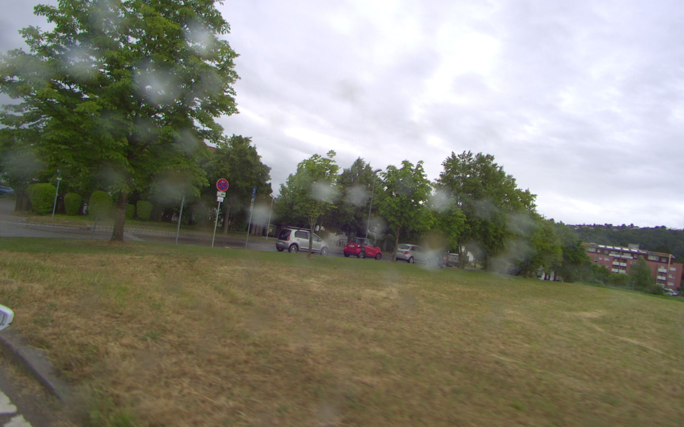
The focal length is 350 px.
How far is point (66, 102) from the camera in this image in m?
10.2

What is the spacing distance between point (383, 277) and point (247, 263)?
538 centimetres

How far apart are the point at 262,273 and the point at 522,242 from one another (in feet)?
96.1

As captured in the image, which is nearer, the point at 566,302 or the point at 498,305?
the point at 498,305

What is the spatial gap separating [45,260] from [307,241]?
14.9 m

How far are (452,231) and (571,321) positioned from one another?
58.5 feet

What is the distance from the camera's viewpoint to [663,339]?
8928mm

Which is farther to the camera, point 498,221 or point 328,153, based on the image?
point 498,221

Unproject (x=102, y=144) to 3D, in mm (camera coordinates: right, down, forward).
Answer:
(-6936, -2187, 10120)

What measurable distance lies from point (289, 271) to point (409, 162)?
55.2 ft

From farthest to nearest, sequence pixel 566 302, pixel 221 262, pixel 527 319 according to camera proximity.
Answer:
pixel 566 302, pixel 221 262, pixel 527 319

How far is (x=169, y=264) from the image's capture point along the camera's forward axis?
912 centimetres

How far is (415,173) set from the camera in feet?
80.6

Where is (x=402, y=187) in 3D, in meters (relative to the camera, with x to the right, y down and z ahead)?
(3.91, -2.30, 23.42)

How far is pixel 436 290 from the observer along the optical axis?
12104mm

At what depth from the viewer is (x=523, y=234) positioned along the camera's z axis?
1243 inches

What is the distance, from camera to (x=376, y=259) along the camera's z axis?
25411 mm

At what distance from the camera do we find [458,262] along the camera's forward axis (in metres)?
35.2

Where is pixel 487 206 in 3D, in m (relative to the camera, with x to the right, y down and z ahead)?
(12.42, -1.34, 30.39)

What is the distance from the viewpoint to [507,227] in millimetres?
29907

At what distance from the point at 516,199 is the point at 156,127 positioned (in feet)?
104

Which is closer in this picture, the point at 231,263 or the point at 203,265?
the point at 203,265

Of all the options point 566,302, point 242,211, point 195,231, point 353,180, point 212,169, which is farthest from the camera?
point 353,180
